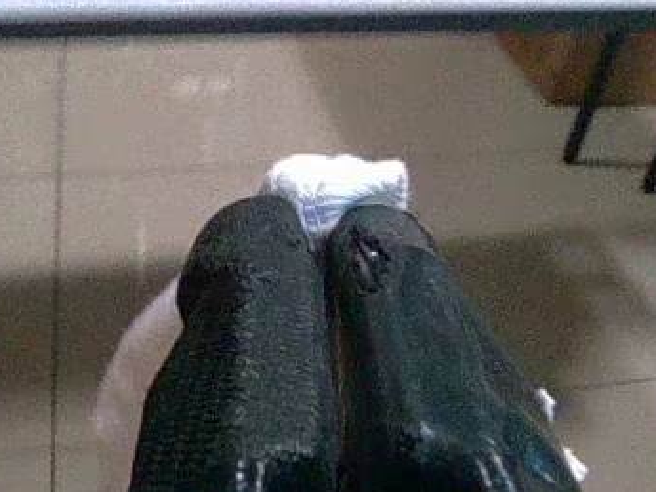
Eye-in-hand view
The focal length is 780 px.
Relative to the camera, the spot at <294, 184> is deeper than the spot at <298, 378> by 31 mm.
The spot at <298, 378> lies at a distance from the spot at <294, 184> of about 35 mm.
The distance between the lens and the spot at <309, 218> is 91 mm.
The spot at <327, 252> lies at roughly 87 mm from the camera.
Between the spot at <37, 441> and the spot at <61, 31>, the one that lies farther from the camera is the spot at <37, 441>.
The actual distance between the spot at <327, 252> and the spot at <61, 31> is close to 288 mm.
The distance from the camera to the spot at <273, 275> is 73 mm.
